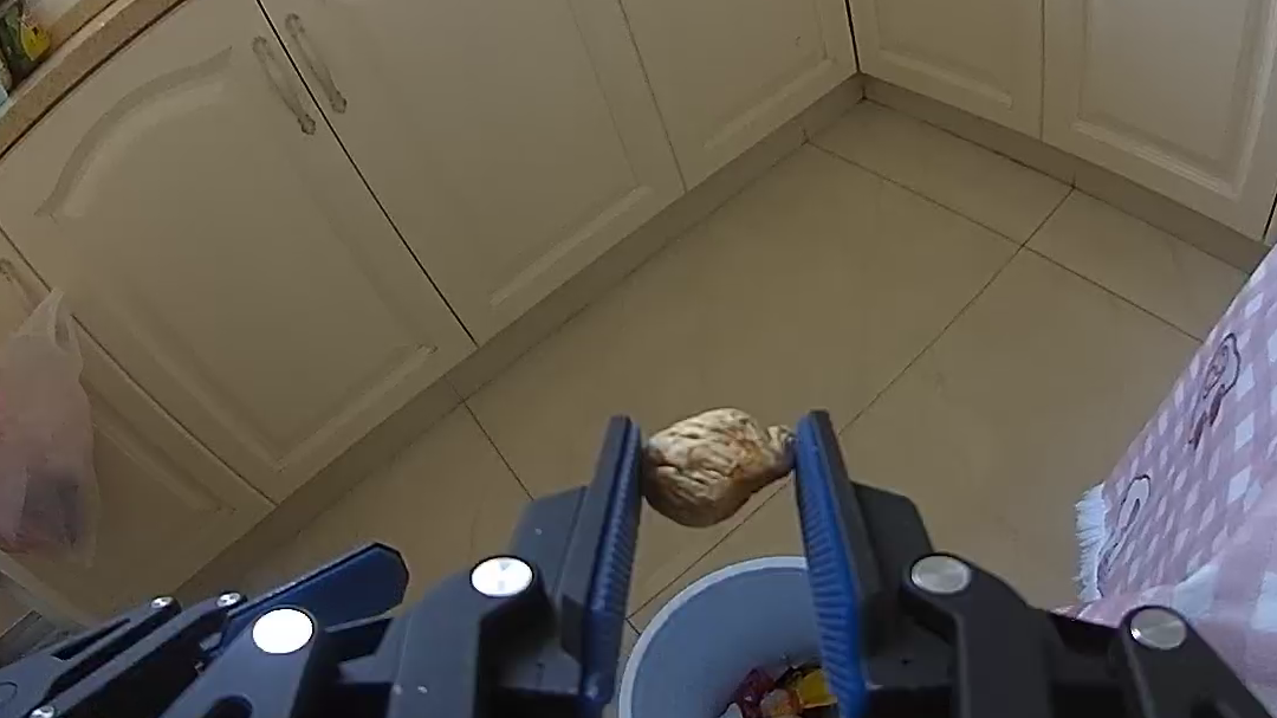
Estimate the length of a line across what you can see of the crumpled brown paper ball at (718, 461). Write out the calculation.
Real span ≈ 2.0 cm
Edge pixels: (718, 409), (718, 523)
Span in pixels = 523 - 409 = 114 px
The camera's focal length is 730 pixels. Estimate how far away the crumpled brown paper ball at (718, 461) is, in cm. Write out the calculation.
Depth = focal length * real span / span in pixels = 730 * 2.0 / 114 = 12.8 cm
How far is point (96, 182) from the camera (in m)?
0.62
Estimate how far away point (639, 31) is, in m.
1.04
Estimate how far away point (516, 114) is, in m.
0.97
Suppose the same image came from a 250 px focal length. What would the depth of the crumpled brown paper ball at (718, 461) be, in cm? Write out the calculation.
Depth = focal length * real span / span in pixels = 250 * 2.0 / 114 = 4.4 cm
